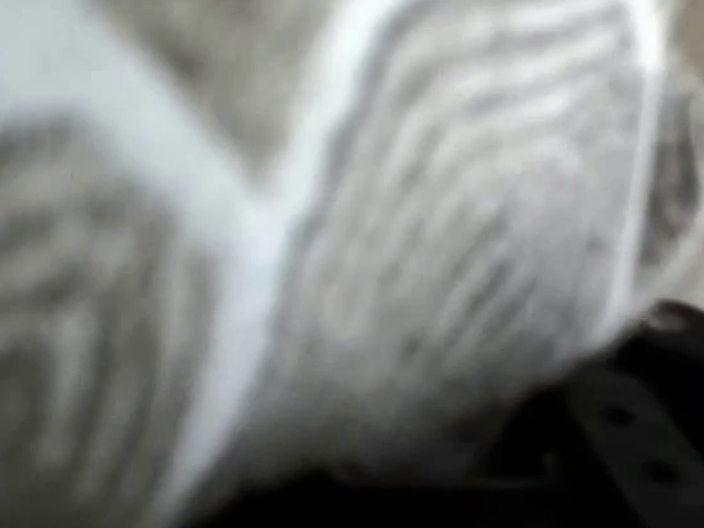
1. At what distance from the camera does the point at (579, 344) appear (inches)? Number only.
4.7
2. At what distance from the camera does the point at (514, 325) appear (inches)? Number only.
4.3
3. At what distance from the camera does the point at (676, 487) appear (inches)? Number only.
3.8
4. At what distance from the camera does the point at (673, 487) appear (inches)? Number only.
3.8
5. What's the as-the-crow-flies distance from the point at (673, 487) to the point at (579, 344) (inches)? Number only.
1.0
